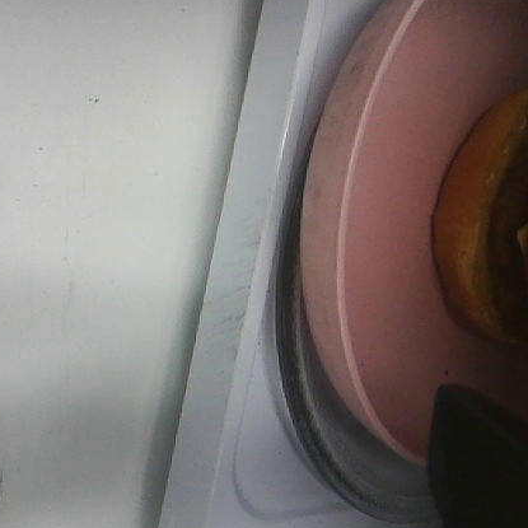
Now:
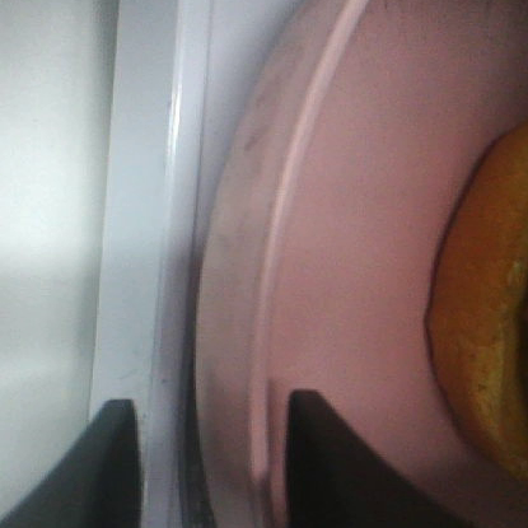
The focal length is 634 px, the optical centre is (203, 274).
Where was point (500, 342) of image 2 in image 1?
[477, 223]
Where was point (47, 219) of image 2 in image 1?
[199, 122]
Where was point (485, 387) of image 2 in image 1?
[465, 252]
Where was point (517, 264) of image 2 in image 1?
[493, 175]
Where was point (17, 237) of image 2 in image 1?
[181, 130]
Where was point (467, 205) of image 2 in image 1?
[467, 142]
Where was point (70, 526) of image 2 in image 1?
on the gripper
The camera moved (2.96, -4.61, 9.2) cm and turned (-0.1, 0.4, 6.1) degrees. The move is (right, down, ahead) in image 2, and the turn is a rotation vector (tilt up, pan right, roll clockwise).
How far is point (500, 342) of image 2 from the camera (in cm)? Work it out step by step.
In image 1: (477, 223)
Lens distortion: small
Corrected for the turn = (477, 223) rotated by (0.1, -0.4, -6.1) degrees = (465, 194)
Parallax in y = 194 - 342 = -148 px
Pixels from centre = 194 - 274 = -80 px
Depth = (focal length × move down - pixels from centre × move ahead) / parallax = (634 × (-4.61) - (-80) × 9.2) / (-148) = (-2922.74 - (-736)) / (-148) = -2186.74 / (-148) = 14.8 cm
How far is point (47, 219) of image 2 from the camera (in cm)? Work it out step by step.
In image 1: (199, 122)
Lens distortion: small
Corrected for the turn = (199, 122) rotated by (0.1, -0.4, -6.1) degrees = (178, 122)
Parallax in x = 178 - 47 = 131 px
Pixels from centre = 178 - 203 = -25 px
Depth = (focal length × move right - pixels from centre × move ahead) / parallax = (634 × 2.96 - (-25) × 9.2) / 131 = (1876.64 - (-230)) / 131 = 2106.64 / 131 = 16.1 cm
